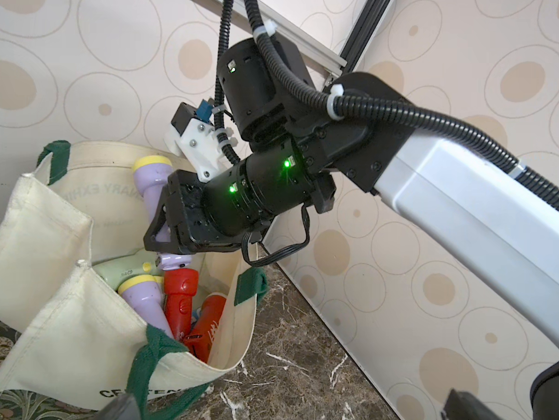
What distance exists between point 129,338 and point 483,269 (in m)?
0.252

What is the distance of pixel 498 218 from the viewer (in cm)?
17.3

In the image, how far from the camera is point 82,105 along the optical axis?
47.2cm

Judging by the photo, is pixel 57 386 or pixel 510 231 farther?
pixel 57 386

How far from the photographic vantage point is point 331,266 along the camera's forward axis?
2.416 ft

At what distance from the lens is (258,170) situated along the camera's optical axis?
0.836 ft

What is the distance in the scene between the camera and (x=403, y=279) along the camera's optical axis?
0.619 metres

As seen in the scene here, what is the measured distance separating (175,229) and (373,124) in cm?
18.8

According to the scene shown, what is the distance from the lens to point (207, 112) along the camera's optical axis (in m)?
0.320

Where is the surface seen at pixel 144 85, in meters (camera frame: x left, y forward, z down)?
(0.208, 0.506, -0.179)

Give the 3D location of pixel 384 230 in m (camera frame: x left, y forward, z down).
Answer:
(-0.225, 0.648, 0.043)

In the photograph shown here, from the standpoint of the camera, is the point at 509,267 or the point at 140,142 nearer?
the point at 509,267

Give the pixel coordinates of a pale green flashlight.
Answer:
[127, 271]

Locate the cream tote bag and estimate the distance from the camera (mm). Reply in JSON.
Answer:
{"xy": [83, 342], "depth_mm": 241}

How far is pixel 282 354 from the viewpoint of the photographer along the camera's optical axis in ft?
1.772

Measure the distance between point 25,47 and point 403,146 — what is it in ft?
1.513

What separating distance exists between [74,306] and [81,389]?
0.295ft

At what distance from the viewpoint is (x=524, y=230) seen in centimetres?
16.7

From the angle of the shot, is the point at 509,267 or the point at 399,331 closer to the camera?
the point at 509,267
